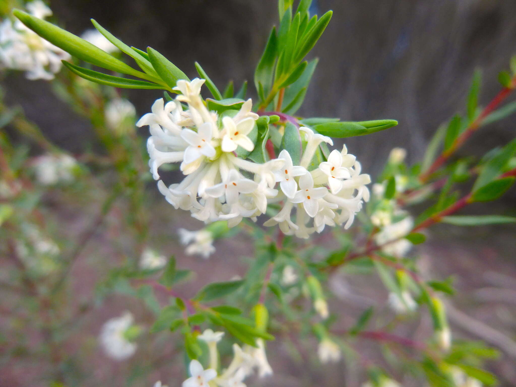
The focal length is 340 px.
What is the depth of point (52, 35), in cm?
4.6
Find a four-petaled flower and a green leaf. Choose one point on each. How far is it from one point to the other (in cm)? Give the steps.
Four-petaled flower: pixel (232, 187), depth ≈ 4.6 cm
Green leaf: pixel (74, 44), depth ≈ 4.8 cm
Difference in the image plane ≈ 3.0 cm
Depth difference = 4.8 - 4.6 = 0.2 cm
Total distance = √(difference in the image plane² + depth difference²) = √(3.0² + 0.2²) = 3.0 cm
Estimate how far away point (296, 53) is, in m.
0.06
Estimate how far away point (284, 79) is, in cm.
5.7
